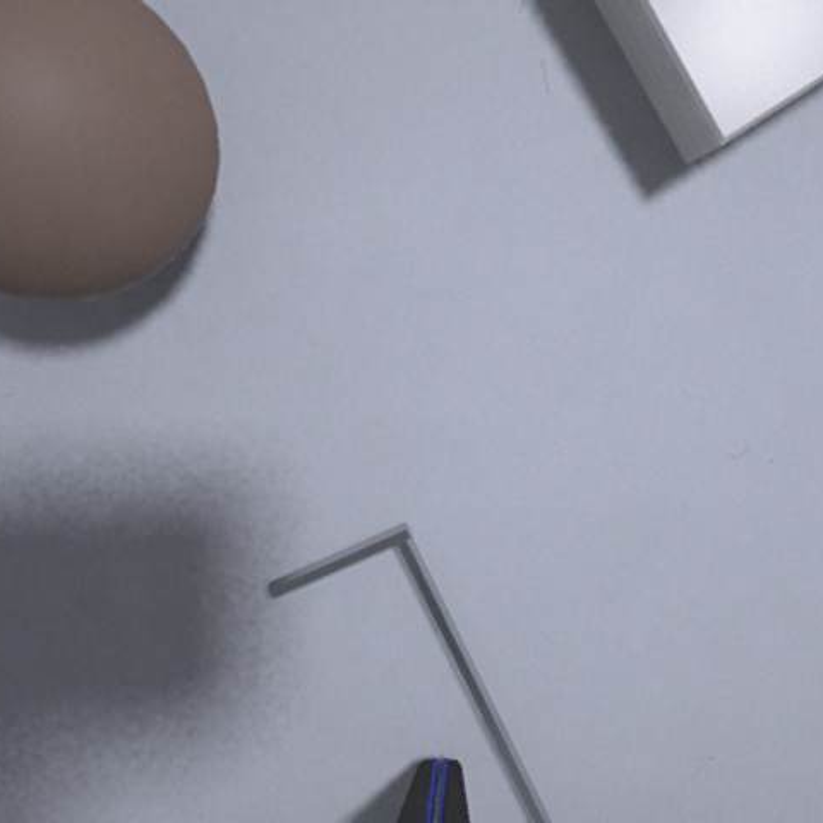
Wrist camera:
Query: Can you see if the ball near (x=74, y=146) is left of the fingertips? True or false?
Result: true
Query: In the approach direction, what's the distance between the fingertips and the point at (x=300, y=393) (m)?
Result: Approx. 0.010 m.
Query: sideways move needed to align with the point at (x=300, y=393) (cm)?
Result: It's 2.1 cm left.
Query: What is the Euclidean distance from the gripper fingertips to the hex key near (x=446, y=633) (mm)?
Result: I'd put it at 24 mm.
